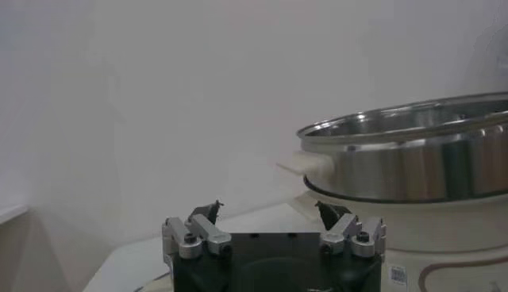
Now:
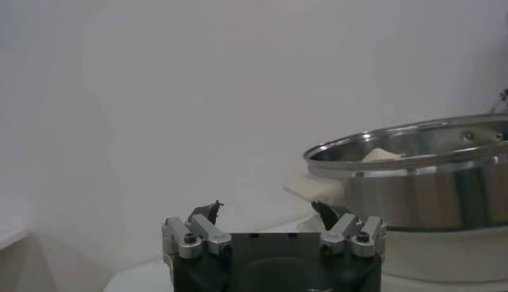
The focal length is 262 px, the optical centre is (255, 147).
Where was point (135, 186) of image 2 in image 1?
[132, 164]
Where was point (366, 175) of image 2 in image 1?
[357, 149]
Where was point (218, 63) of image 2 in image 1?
[216, 41]
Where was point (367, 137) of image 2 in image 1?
[361, 118]
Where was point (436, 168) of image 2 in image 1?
[425, 141]
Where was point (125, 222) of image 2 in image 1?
[123, 200]
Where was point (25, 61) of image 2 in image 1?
[18, 36]
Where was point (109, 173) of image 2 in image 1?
[106, 151]
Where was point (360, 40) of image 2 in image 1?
[360, 21]
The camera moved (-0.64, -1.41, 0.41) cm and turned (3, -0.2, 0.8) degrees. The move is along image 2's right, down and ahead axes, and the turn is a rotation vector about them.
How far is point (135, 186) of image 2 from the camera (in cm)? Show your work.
In image 1: (132, 164)
Lens distortion: small
Corrected for the turn = (132, 164) rotated by (-3, 0.2, -0.8) degrees = (133, 180)
Parallax in y = 180 - 186 = -6 px, too small to triangulate
Depth by eye ~ 64.1 cm
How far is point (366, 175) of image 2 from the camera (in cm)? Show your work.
In image 1: (357, 149)
Lens distortion: small
Corrected for the turn = (357, 149) rotated by (-3, 0.2, -0.8) degrees = (358, 161)
Parallax in y = 161 - 175 = -14 px
Pixels from centre = 161 - 147 = 14 px
Depth = (focal length * move down - pixels from centre * move ahead) / parallax = (262 * (-1.41) - 14 * 0.41) / (-14) = (-369.42 - 5.74) / (-14) = -375.16 / (-14) = 26.8 cm
